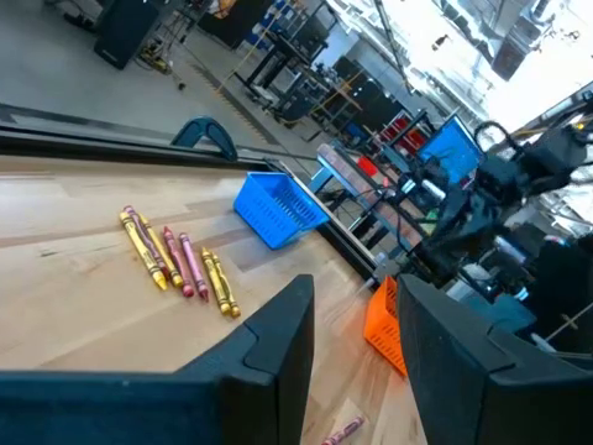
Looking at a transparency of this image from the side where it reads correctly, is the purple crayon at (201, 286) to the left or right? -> left
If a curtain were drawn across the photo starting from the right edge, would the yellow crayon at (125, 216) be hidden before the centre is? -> no
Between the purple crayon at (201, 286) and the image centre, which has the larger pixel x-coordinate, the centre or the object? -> the centre
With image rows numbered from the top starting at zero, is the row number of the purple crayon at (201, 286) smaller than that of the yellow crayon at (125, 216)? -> no
